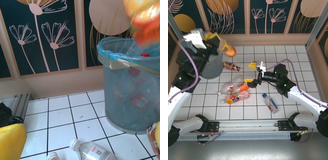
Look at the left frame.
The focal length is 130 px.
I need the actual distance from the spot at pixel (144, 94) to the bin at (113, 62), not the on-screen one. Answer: 13.1 centimetres
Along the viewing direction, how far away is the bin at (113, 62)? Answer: 34.8 centimetres
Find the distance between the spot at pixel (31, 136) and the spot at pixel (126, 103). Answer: 35.2 centimetres
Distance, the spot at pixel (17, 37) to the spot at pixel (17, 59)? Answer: 10.3 centimetres
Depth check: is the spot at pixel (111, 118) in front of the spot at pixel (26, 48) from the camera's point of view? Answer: yes
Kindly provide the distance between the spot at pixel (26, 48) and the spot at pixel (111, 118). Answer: 49.9 centimetres
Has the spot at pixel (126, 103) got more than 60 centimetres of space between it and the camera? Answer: no
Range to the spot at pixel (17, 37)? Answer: 61.2 centimetres
